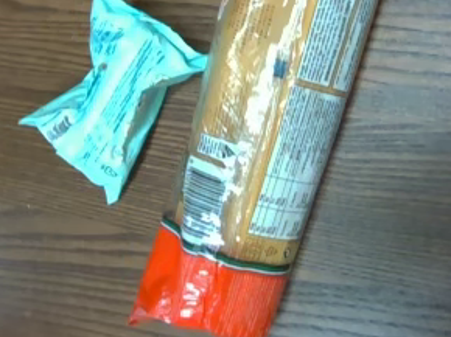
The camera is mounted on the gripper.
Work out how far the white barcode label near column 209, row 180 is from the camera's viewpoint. 26.4 centimeters
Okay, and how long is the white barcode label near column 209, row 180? 4.5 centimeters
